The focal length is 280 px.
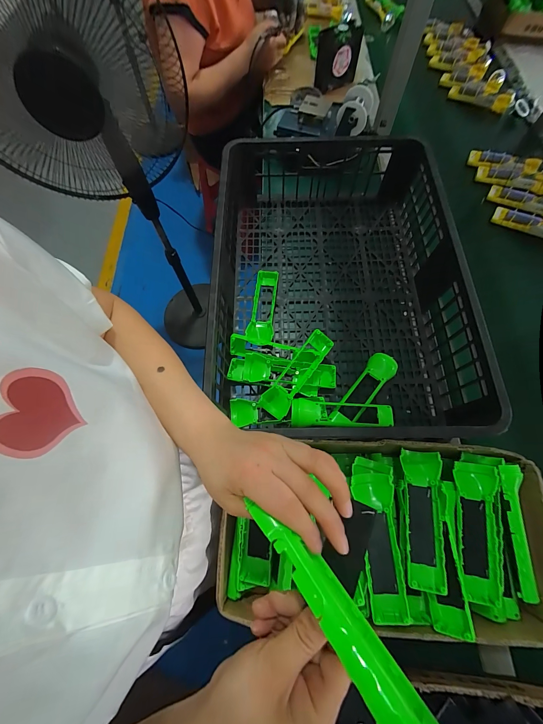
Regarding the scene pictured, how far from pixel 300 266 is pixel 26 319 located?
0.54 meters

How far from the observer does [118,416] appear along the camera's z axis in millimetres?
204

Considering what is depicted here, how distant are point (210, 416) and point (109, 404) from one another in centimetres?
9.4

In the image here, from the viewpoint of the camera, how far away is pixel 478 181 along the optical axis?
2.474 ft

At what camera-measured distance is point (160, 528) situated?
0.659 ft

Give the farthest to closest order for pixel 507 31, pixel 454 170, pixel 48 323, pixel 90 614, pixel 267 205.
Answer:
pixel 507 31 → pixel 454 170 → pixel 267 205 → pixel 48 323 → pixel 90 614

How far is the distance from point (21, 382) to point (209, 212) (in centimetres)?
189.6

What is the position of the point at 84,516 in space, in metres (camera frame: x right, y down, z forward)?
(-0.112, 0.092, 0.169)

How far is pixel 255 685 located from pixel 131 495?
0.465ft

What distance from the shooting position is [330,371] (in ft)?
1.70

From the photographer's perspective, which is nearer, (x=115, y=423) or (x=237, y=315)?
(x=115, y=423)

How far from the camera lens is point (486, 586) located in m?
0.36

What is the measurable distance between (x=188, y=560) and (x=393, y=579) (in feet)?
0.83

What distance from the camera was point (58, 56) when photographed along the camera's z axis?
1.551 feet

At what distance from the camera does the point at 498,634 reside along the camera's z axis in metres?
0.35

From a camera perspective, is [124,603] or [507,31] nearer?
[124,603]

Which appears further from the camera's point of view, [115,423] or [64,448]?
[115,423]

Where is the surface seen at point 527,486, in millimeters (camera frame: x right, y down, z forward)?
(362, 176, 402)

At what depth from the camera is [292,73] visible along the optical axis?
3.085 ft

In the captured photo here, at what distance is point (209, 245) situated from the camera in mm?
1533

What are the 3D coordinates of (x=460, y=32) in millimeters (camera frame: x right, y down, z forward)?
(670, -1171, 1008)

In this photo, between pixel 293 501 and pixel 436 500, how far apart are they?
0.28 metres

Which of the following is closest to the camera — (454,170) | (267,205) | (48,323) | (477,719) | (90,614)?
(90,614)
